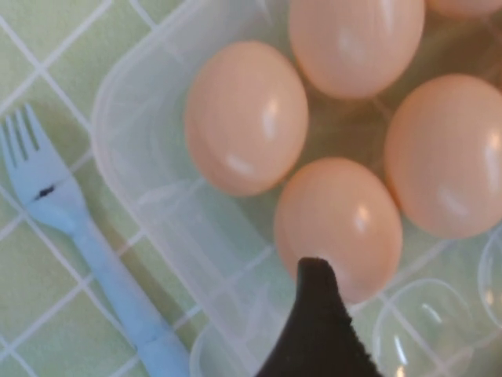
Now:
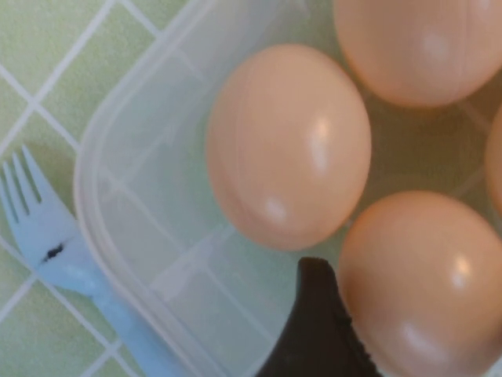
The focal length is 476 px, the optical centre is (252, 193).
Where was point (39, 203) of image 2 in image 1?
[37, 150]
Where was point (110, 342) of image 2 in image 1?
[83, 277]
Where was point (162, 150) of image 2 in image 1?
[146, 118]
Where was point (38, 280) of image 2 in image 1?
[24, 220]
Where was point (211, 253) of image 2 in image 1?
[178, 205]
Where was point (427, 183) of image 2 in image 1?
[350, 160]
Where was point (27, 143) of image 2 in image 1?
[30, 101]
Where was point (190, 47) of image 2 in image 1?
[178, 37]
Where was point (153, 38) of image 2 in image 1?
[149, 28]
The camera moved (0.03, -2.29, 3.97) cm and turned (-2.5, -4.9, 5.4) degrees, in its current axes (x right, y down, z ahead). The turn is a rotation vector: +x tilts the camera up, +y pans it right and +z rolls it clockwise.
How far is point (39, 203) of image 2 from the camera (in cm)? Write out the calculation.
In image 1: (37, 150)
Lens distortion: small
Without the rotation = (37, 150) rotated by (2.5, 4.9, -5.4) degrees = (80, 149)
Shift in y = 149 - 203 = -54 px
Pixels from centre = 149 - 193 = -44 px
Depth = (focal length · move down - pixels from centre · move ahead) / shift = (476 · (-2.29) - (-44) · 3.97) / (-54) = (-1090.04 - (-174.68)) / (-54) = -915.36 / (-54) = 17.0 cm
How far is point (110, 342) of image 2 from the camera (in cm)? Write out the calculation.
In image 1: (83, 277)
Lens distortion: small
Without the rotation = (83, 277) rotated by (2.5, 4.9, -5.4) degrees = (136, 267)
Shift in y = 267 - 342 = -75 px
Pixels from centre = 267 - 193 = 74 px
Depth = (focal length · move down - pixels from centre · move ahead) / shift = (476 · (-2.29) - 74 · 3.97) / (-75) = (-1090.04 - 293.78) / (-75) = -1383.82 / (-75) = 18.5 cm
